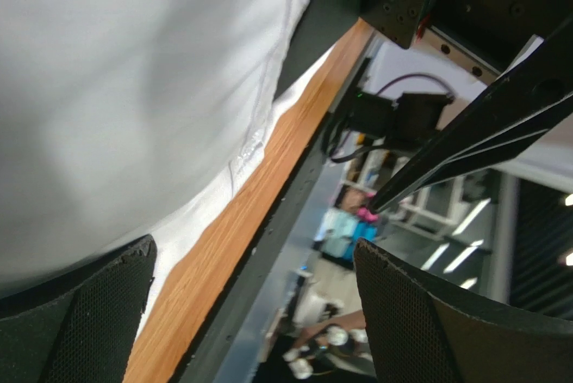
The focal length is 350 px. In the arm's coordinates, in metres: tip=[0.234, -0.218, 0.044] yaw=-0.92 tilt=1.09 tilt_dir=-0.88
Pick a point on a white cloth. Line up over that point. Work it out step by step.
White cloth: pixel (178, 232)
Where the gripper would land: (171, 209)
Gap right in the image ≈ 0.006 m
Gap up in the image ≈ -0.028 m
Image right, in the arm's axes = (cos(yaw), sin(yaw)) = (cos(-0.92), sin(-0.92)) = (0.606, -0.796)
Image up, in the arm's axes = (-sin(yaw), cos(yaw)) = (0.796, 0.606)
Move = gap right * image right + gap up * image up = 0.006 * (0.606, -0.796) + (-0.028) * (0.796, 0.606) = (-0.019, -0.022) m
Target = tip + move = (0.234, -0.218) + (-0.019, -0.022) = (0.215, -0.240) m
Distance to move = sqrt((-0.019)^2 + (-0.022)^2) = 0.029 m
Lined up to begin with (within 0.02 m)? 0.029 >= 0.02, so no
